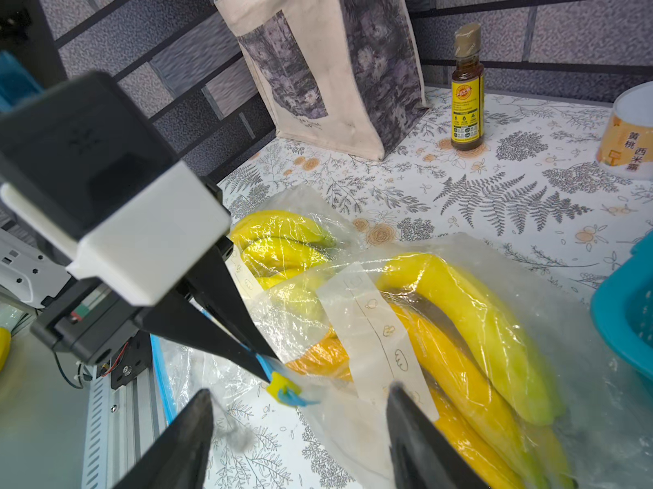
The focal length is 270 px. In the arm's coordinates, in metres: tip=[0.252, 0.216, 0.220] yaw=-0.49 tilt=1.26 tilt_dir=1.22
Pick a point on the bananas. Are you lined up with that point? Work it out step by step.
Bananas: pixel (472, 321)
Where the gripper would land, going straight down: (392, 478)
Error right in the image ≈ 0.090 m
Error up in the image ≈ 0.076 m
Image right, in the arm's axes = (cos(yaw), sin(yaw)) = (cos(-0.49), sin(-0.49)) = (0.882, -0.471)
Image up, in the arm's axes = (-sin(yaw), cos(yaw)) = (0.471, 0.882)
Move = error right × image right + error up × image up = 0.090 × (0.882, -0.471) + 0.076 × (0.471, 0.882) = (0.115, 0.025) m
Target = tip + move = (0.252, 0.216) + (0.115, 0.025) = (0.367, 0.241) m
Distance to move = √(0.115² + 0.025²) = 0.118 m
Lined up (within 0.02 m)? 0.118 ≥ 0.02, so no
